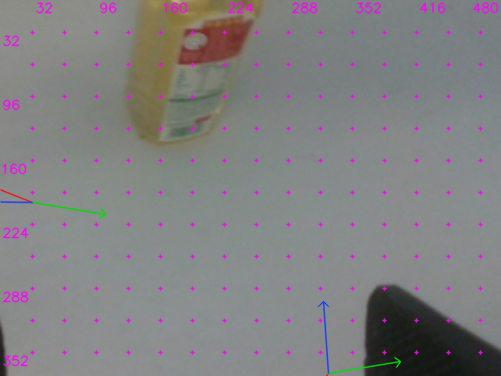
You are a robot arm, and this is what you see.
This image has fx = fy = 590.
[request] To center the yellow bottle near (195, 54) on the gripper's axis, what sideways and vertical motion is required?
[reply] 10 millimetres right, 21 millimetres up
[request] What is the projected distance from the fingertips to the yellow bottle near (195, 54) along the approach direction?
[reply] ~237 millimetres
